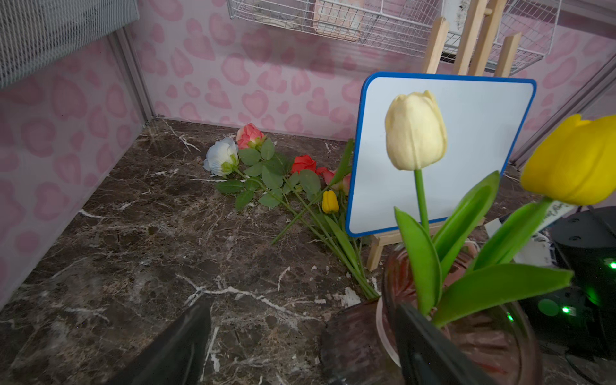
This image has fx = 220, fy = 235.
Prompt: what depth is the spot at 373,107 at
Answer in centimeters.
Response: Roughly 25.9 centimetres.

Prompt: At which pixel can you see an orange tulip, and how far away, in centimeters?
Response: 330,202, 43.6 centimetres

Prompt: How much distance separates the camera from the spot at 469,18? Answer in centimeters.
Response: Roughly 26.3 centimetres from the viewpoint.

